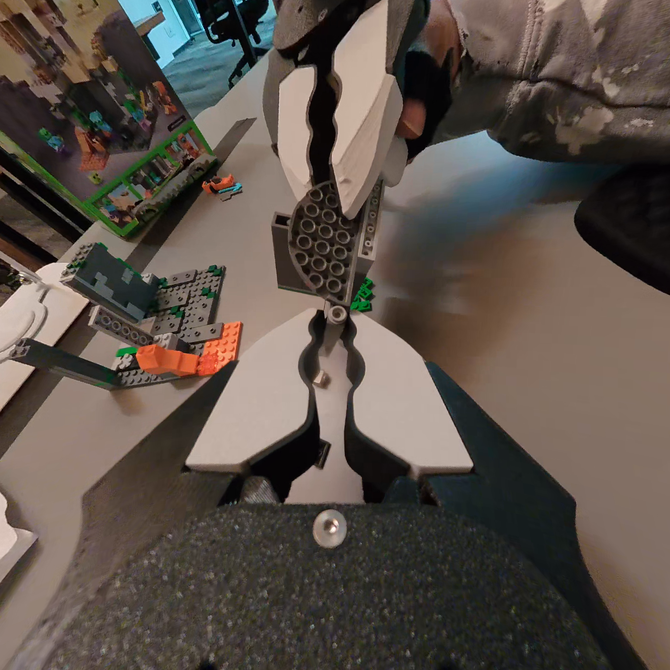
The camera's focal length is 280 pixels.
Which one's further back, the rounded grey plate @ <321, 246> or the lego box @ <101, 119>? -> The lego box.
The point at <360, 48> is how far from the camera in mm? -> 123 mm.
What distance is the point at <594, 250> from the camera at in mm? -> 203 mm.
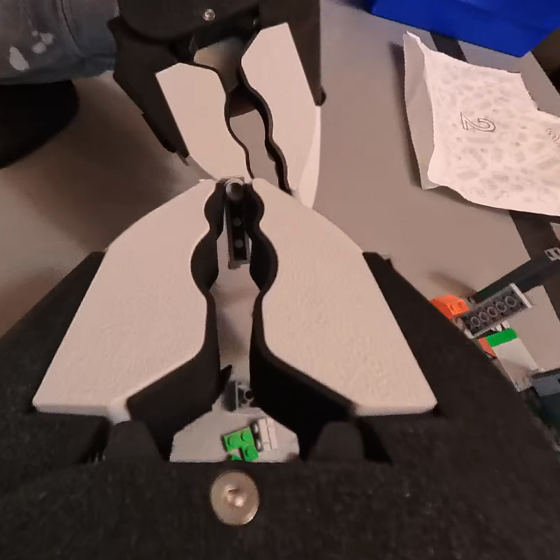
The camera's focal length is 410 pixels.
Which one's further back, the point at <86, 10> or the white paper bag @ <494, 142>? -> The white paper bag @ <494, 142>.
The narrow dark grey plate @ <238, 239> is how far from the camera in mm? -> 142 mm.
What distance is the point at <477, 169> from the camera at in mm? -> 439 mm.
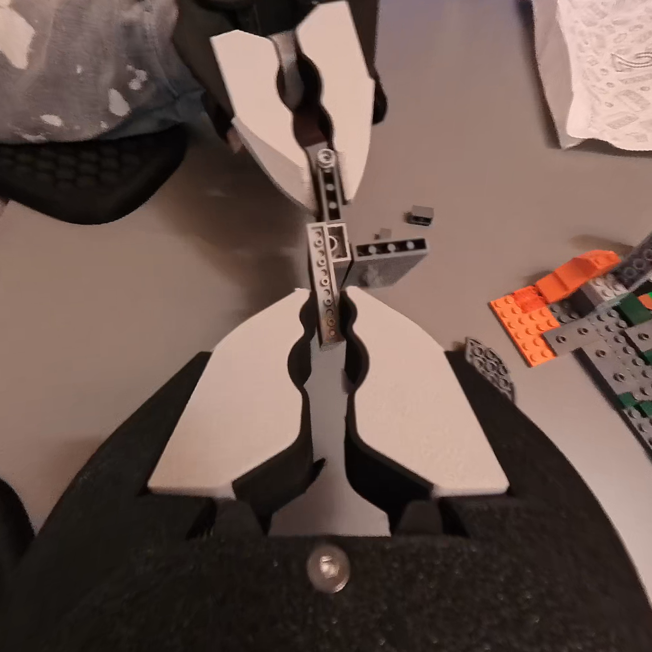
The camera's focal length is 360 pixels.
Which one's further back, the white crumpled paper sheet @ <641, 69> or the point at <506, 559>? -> The white crumpled paper sheet @ <641, 69>.
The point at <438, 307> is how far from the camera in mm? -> 240 mm.
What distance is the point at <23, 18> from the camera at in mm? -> 243 mm.
